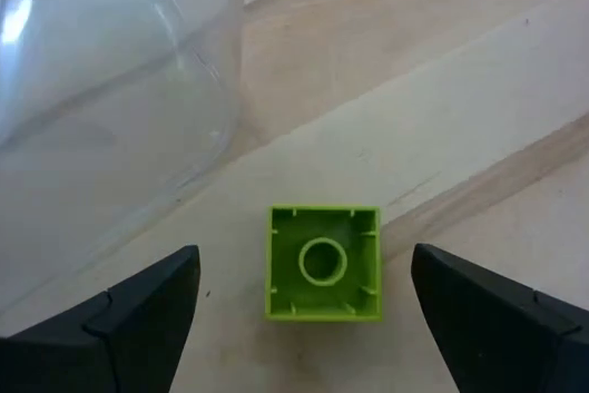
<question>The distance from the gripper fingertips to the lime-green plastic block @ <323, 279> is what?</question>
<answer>1.1 cm</answer>
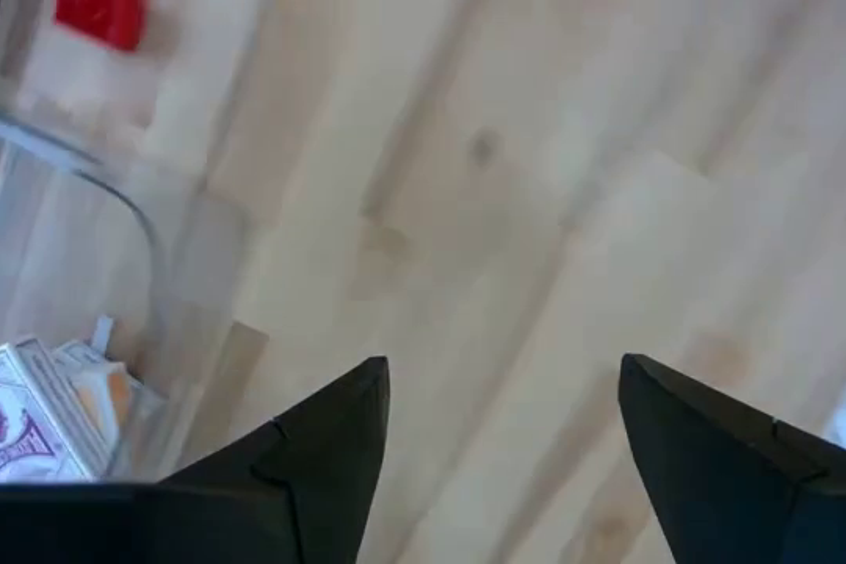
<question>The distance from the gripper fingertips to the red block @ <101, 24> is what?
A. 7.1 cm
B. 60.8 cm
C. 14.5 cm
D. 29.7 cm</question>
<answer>D</answer>
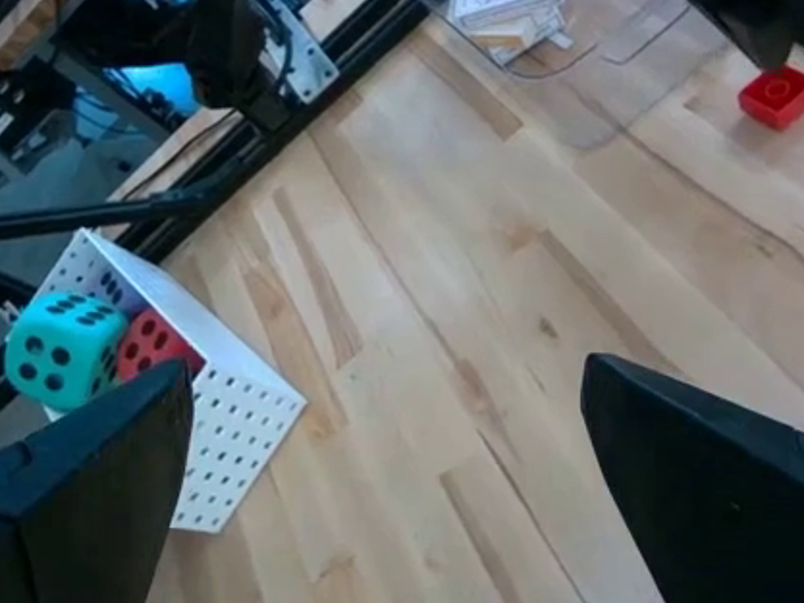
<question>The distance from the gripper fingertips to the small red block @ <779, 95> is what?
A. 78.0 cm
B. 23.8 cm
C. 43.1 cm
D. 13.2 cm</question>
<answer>C</answer>
